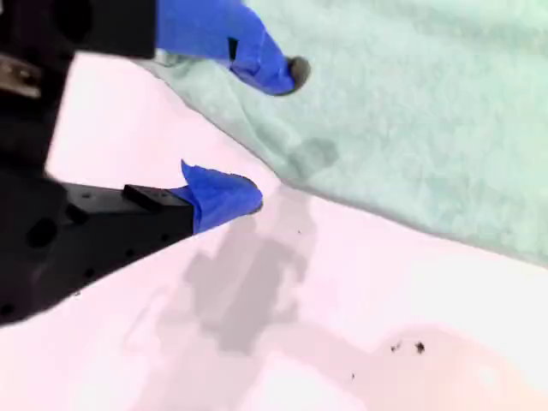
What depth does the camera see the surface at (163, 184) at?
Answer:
0.205 m
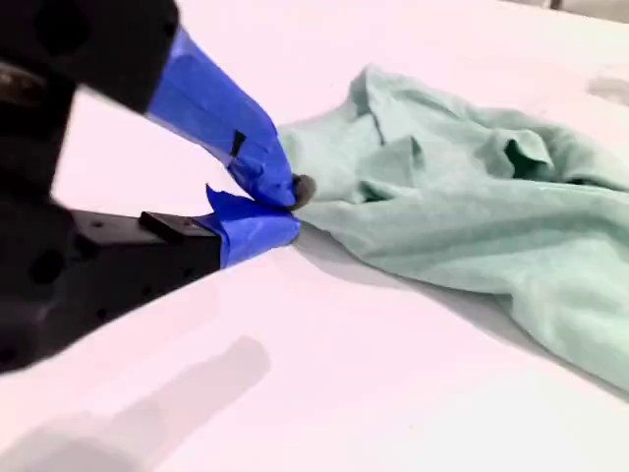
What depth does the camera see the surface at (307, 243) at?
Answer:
0.186 m
